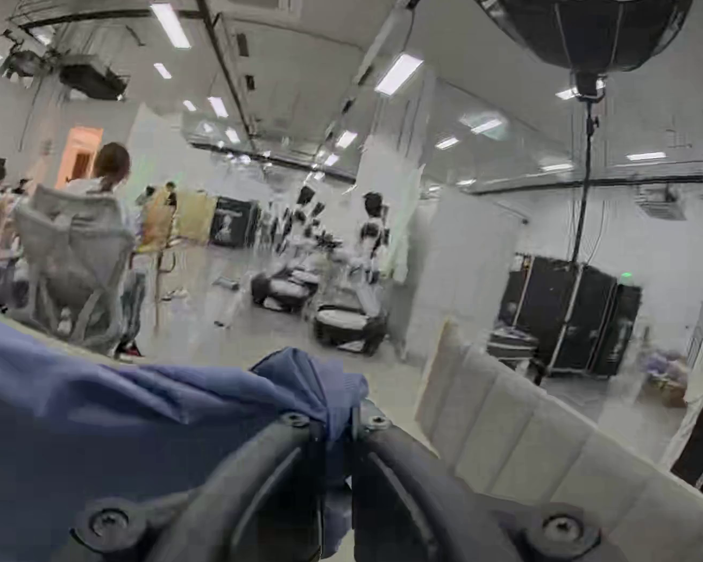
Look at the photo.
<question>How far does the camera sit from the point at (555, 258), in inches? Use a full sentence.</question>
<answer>The camera sees the point at (555, 258) at a depth of 135.6 inches.</answer>
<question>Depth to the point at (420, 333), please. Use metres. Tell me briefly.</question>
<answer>The point at (420, 333) is at a depth of 3.039 metres.</answer>
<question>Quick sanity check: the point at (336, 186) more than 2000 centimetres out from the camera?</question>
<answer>No.</answer>
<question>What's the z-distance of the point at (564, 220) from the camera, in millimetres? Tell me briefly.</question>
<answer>The point at (564, 220) is at a depth of 5791 millimetres.</answer>
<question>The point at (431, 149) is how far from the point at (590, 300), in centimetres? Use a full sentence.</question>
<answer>A straight line from the point at (590, 300) to the point at (431, 149) would be 536.6 centimetres long.</answer>
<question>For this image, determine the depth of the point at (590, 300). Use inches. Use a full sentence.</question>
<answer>The point at (590, 300) has a depth from the camera of 124.5 inches.</answer>
